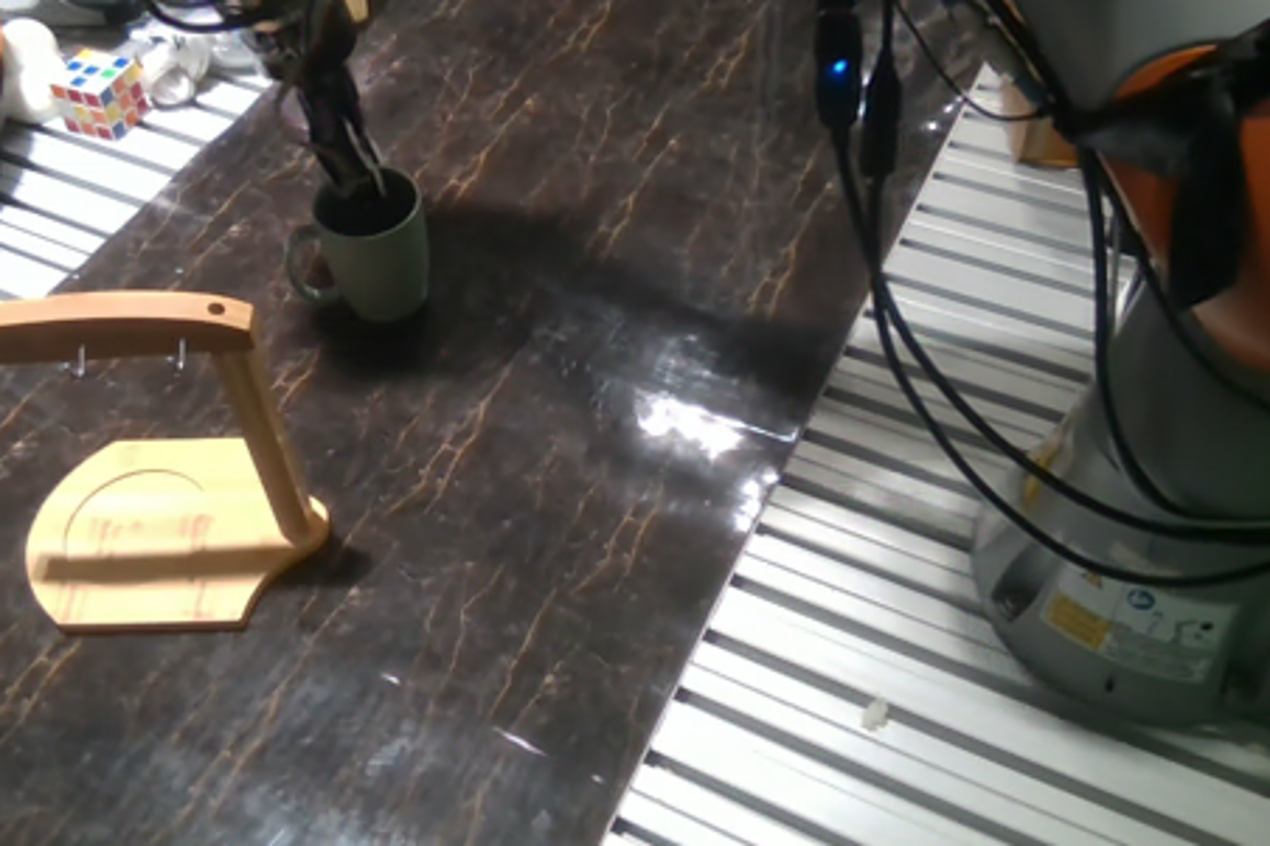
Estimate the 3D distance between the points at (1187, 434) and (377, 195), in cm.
57.8
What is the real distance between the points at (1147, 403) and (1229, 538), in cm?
7.7
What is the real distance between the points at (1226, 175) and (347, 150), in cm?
57.2
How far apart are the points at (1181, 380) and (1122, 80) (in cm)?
22.1
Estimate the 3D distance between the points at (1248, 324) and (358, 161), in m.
0.590
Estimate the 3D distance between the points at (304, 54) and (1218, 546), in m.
0.616
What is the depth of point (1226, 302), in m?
0.499
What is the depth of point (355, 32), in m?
0.876
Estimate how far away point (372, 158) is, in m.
0.993
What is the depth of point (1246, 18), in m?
0.466
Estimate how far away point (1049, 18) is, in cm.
51.4
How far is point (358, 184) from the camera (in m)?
0.945
